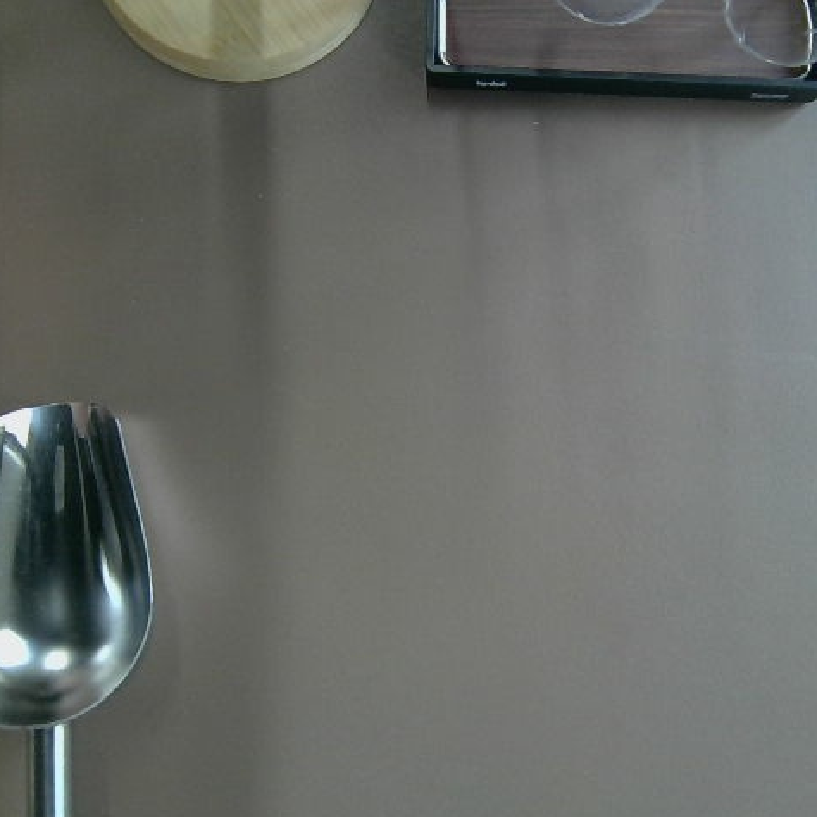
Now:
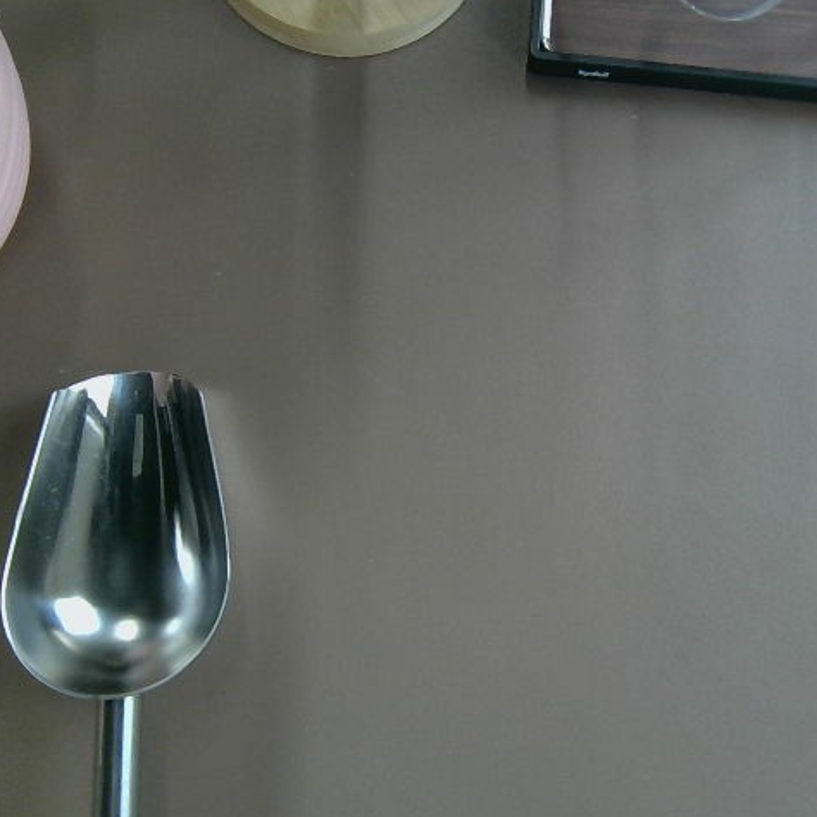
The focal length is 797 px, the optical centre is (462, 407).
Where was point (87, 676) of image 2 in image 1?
[17, 708]
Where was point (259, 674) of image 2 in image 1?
[195, 695]
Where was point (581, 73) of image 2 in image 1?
[479, 84]
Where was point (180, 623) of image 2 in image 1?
[110, 649]
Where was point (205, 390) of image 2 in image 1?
[124, 417]
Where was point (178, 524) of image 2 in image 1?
[103, 552]
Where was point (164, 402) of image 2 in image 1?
[84, 432]
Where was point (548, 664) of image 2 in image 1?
[483, 666]
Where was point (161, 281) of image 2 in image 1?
[76, 313]
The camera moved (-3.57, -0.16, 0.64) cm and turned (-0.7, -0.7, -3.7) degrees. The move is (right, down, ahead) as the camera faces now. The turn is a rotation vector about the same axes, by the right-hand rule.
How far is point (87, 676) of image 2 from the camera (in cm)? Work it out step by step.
Same point in image 1: (17, 708)
Lens distortion: small
Without the rotation = (17, 708) rotated by (0.7, 0.7, 3.7) degrees = (14, 666)
Parallax in x = 14 − 87 = -73 px
Pixels from centre = 14 − 462 = -448 px
Depth = (focal length × move right − pixels from centre × move ahead) ÷ parallax = (797 × (-3.57) − (-448) × 0.64) ÷ (-73) = (-2845.29 − (-286.72)) ÷ (-73) = -2558.57 ÷ (-73) = 35.0 cm
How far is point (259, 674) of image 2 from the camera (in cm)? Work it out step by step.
Same point in image 1: (195, 695)
Lens distortion: small
Without the rotation = (195, 695) rotated by (0.7, 0.7, 3.7) degrees = (189, 666)
Parallax in x = 189 − 259 = -70 px
Pixels from centre = 189 − 462 = -273 px
Depth = (focal length × move right − pixels from centre × move ahead) ÷ parallax = (797 × (-3.57) − (-273) × 0.64) ÷ (-70) = (-2845.29 − (-174.72)) ÷ (-70) = -2670.57 ÷ (-70) = 38.2 cm
